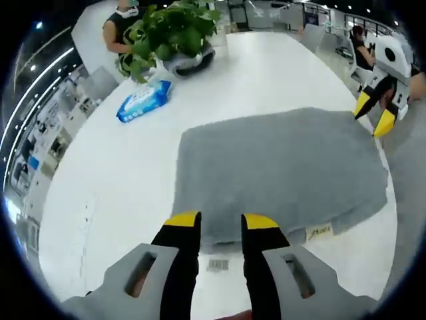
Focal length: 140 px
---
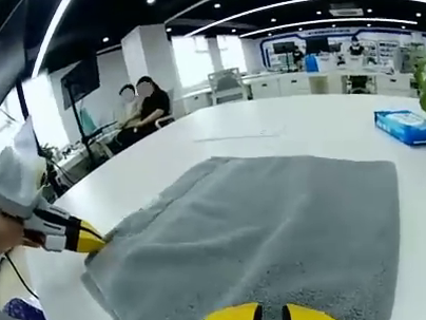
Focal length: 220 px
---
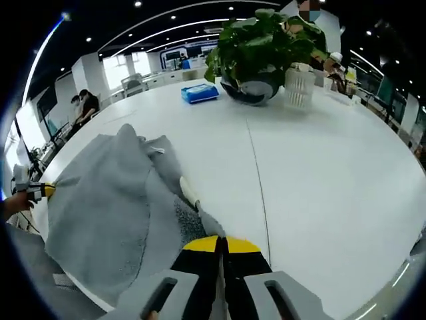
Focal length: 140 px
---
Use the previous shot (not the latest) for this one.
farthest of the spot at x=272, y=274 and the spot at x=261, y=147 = the spot at x=261, y=147
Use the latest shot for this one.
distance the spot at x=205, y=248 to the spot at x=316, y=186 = 162mm
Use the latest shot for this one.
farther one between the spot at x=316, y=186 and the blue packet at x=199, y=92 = the blue packet at x=199, y=92
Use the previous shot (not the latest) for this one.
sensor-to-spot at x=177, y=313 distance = 162mm
